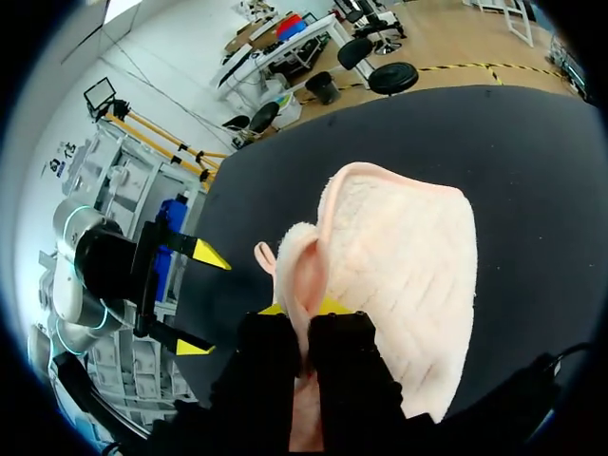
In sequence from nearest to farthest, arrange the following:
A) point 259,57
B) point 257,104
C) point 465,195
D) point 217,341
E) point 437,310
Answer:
point 437,310 → point 465,195 → point 217,341 → point 259,57 → point 257,104

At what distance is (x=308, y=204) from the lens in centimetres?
28.8

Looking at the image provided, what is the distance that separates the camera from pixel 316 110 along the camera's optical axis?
1761 mm

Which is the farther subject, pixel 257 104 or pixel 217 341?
pixel 257 104

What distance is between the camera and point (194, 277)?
1.438 ft

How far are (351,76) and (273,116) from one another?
1156mm

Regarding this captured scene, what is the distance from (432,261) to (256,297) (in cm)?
24.5

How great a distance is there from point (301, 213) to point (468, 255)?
0.222m

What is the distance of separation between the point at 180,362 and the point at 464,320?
63.7 cm

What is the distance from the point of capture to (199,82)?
167.3cm

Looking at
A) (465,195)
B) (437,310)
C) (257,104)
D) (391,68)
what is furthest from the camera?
(257,104)

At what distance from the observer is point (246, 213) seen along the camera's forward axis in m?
0.380

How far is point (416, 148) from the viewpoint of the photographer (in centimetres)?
21.3

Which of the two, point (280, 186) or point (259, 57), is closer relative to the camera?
point (280, 186)

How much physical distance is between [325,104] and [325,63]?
4.285ft

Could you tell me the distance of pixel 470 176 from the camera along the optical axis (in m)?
0.159

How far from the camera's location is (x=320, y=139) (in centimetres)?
32.8

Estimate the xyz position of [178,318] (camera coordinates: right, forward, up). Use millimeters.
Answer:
(-382, 447, -270)

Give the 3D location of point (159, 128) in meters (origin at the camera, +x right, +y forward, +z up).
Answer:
(-1.593, 1.491, 1.038)

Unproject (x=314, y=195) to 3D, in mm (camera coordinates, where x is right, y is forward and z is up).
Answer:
(9, 287, 45)

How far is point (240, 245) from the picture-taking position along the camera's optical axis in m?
0.354

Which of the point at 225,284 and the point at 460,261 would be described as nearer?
the point at 460,261

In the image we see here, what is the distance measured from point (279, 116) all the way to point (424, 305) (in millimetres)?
1939
